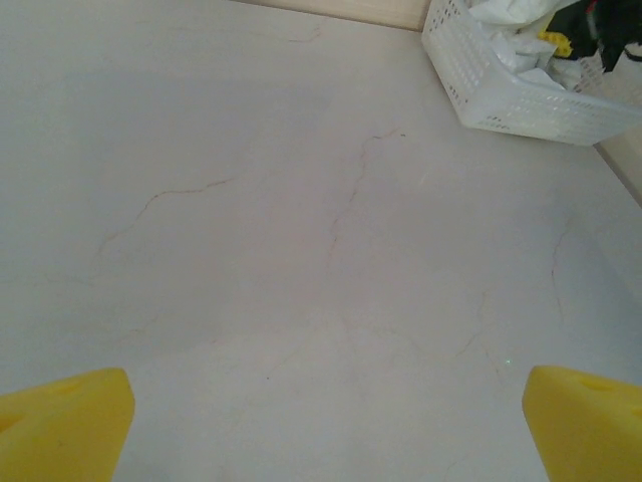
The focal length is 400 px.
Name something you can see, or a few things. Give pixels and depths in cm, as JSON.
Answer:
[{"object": "basket", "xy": [522, 108], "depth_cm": 48.6}]

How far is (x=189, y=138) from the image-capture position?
358 millimetres

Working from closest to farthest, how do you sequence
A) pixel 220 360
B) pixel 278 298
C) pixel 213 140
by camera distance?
pixel 220 360, pixel 278 298, pixel 213 140

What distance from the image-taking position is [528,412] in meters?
0.093

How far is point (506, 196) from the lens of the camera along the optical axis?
0.491 meters

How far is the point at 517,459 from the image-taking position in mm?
313

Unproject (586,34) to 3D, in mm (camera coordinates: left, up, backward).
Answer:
(-341, 265, -503)

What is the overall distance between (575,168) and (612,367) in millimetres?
315

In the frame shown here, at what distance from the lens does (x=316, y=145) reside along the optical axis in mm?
414

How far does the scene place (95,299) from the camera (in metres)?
0.261

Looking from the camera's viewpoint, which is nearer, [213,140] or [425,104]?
[213,140]

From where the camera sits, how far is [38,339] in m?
0.238

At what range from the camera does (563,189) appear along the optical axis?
55.0cm

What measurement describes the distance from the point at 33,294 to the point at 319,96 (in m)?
0.341

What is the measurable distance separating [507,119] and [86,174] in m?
0.486

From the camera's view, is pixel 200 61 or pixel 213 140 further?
pixel 200 61

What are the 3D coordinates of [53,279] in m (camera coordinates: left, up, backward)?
(0.177, -0.026, -0.258)

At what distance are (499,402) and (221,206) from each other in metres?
0.289
